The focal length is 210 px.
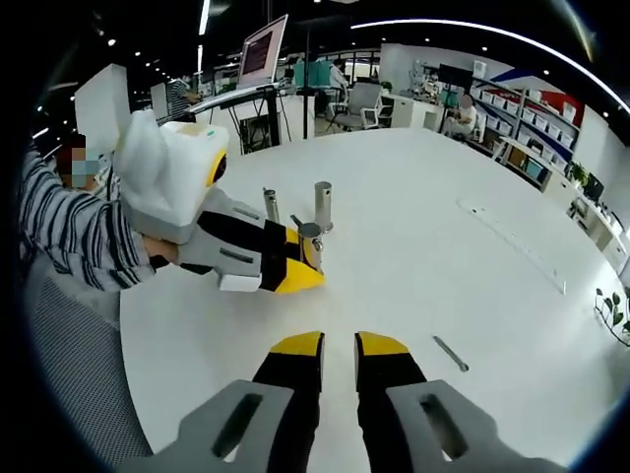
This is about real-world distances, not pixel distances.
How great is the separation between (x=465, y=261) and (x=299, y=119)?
207.5cm

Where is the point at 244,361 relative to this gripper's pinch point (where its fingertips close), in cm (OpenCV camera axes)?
(-7.7, 4.3, 2.4)

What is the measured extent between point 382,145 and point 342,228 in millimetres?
409

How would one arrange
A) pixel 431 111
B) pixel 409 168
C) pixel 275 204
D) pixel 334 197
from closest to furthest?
pixel 275 204
pixel 334 197
pixel 409 168
pixel 431 111

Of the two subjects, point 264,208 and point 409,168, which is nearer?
point 264,208

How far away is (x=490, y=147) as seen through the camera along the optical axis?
123.55 inches

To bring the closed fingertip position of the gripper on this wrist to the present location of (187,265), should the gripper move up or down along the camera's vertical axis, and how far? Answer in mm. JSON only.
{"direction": "up", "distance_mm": 45}

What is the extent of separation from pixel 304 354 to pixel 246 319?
11.9 centimetres

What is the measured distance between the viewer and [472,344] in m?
0.16

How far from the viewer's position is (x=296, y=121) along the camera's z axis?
6.026ft

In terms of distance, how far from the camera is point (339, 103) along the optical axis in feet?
7.79

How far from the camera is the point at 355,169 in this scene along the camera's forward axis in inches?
16.26

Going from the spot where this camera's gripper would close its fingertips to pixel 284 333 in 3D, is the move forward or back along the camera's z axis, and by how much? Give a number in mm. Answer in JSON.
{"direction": "forward", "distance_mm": 48}

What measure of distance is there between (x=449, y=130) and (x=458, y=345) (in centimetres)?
407.4

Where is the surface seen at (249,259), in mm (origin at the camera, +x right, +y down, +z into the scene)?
(-60, 14, 150)

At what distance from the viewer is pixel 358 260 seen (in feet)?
0.78

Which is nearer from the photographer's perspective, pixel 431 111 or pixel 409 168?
pixel 409 168

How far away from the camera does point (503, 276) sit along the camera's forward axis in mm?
218

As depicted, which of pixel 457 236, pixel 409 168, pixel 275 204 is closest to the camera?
pixel 275 204

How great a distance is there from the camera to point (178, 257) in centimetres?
11.1

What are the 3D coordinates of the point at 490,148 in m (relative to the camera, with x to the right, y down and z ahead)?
(3.504, -1.998, 3.139)

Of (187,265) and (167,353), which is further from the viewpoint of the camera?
(167,353)

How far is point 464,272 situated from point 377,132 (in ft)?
2.02

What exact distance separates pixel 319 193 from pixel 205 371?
223 millimetres

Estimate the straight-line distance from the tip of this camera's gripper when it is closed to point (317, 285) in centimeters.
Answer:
9.0

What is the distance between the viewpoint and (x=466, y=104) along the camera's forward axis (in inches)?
101.90

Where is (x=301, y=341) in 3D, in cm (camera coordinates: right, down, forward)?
(-1.4, 5.2, 9.8)
